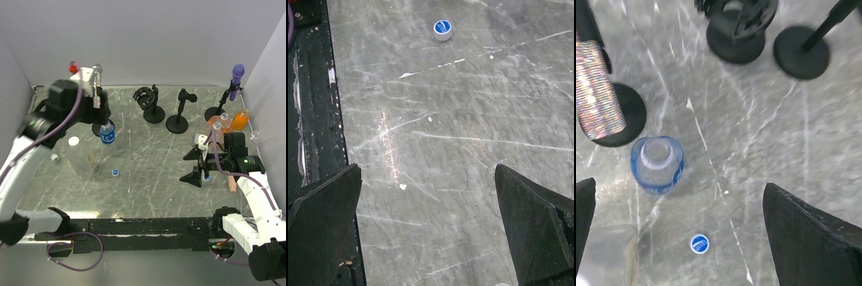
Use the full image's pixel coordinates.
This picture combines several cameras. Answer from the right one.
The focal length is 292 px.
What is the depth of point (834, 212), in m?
0.498
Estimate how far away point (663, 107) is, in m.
0.499
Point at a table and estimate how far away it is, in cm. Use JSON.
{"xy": [766, 135], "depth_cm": 50.9}
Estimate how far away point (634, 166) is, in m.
0.320
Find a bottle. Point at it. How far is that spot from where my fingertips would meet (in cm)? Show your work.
Where the fingertips would meet: pixel (679, 186), depth: about 14.9 cm
Bottle: pixel (656, 165), depth: about 28.9 cm
Ahead = object depth - fingertip depth = 28.9 - 14.9 = 14.0 cm
Right of the fingertips: about -2.8 cm
Down from the fingertips: about -0.4 cm
Distance = sqrt(ahead^2 + right^2 + down^2) = sqrt(14.0^2 + (-2.8)^2 + (-0.4)^2) = 14.3 cm
